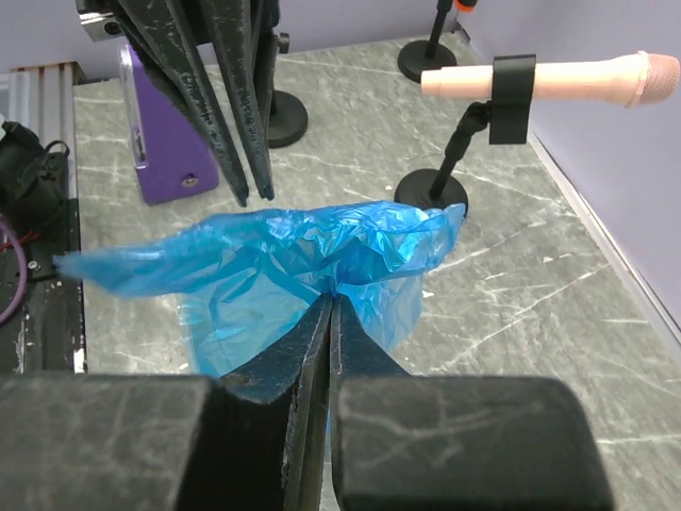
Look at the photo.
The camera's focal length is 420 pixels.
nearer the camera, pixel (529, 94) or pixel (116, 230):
pixel (529, 94)
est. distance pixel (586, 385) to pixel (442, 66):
0.575 m
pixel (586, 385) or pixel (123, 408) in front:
pixel (123, 408)
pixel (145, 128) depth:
0.489 m
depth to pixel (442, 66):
0.759 m
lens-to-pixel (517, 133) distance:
0.457 m
